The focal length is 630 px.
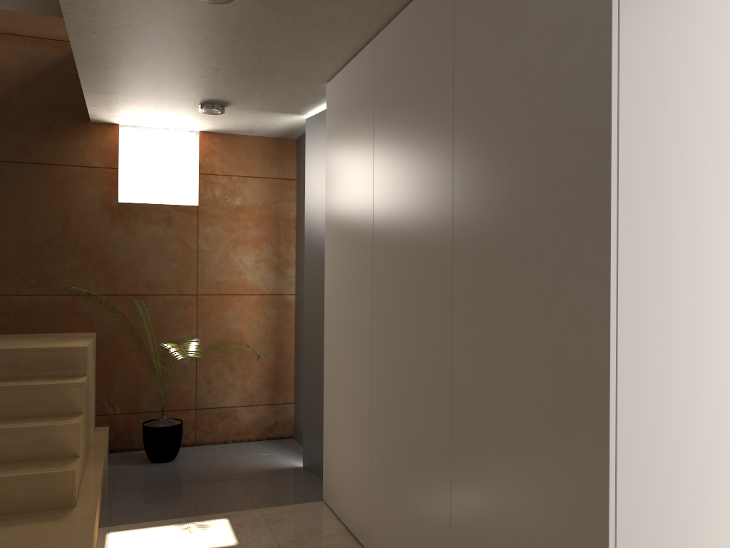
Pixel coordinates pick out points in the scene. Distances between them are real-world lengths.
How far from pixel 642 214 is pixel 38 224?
4.40 meters

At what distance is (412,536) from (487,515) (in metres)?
0.64

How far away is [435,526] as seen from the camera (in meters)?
2.38

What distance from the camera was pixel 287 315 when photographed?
17.5 ft

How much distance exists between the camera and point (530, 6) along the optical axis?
1840 millimetres

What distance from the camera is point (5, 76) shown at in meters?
4.60

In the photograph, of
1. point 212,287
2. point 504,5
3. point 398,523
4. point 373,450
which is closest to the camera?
point 504,5

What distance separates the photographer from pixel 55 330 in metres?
4.71

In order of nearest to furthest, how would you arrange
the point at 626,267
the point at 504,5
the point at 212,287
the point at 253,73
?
the point at 626,267 < the point at 504,5 < the point at 253,73 < the point at 212,287

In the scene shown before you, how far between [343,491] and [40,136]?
3.41 m

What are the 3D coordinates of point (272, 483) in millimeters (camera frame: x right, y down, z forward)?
(-609, 1381, 4173)

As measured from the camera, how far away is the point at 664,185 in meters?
1.58

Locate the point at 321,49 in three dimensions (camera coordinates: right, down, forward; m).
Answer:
(-0.22, -1.15, 3.24)

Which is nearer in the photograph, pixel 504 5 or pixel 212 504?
pixel 504 5

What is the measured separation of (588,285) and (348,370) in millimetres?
1933

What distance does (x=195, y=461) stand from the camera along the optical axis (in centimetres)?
466

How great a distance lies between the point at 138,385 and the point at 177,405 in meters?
0.34

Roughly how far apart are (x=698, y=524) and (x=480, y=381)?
28.4 inches

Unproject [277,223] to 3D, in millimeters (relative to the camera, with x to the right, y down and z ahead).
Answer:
(-732, -421, 5300)

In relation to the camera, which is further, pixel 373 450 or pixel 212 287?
pixel 212 287

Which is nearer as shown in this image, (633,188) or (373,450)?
(633,188)

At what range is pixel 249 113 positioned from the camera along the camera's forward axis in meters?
4.51

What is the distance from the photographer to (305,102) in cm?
422
